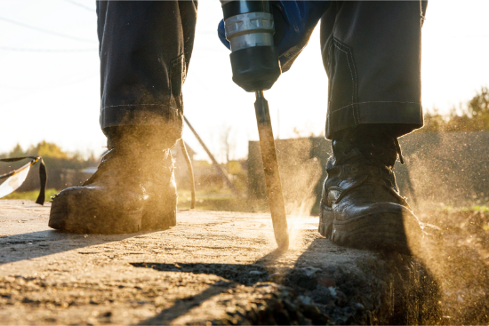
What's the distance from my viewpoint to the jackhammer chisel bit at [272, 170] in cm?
72.9 centimeters
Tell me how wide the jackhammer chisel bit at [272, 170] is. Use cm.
1.9 centimeters
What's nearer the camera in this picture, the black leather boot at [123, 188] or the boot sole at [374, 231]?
the boot sole
